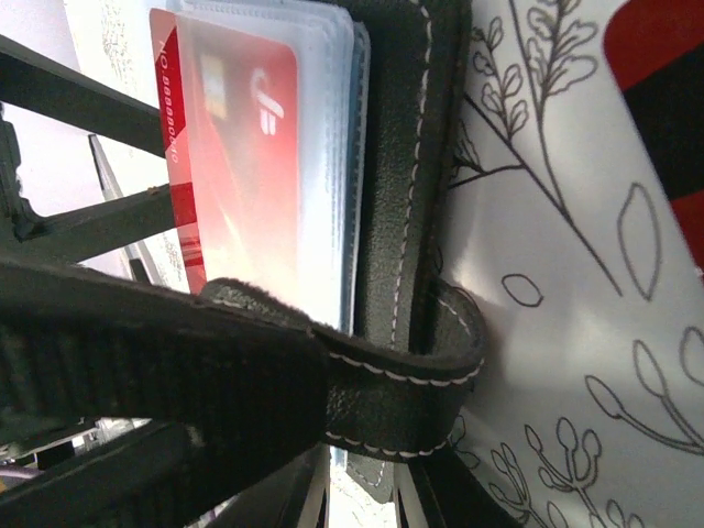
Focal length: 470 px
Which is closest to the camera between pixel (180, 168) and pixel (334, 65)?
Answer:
pixel (334, 65)
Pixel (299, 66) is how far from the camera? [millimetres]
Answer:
70
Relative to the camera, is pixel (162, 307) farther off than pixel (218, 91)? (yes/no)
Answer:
no
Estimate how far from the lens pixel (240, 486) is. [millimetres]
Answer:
52
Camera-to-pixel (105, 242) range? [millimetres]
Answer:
131
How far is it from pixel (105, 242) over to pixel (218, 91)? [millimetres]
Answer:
65
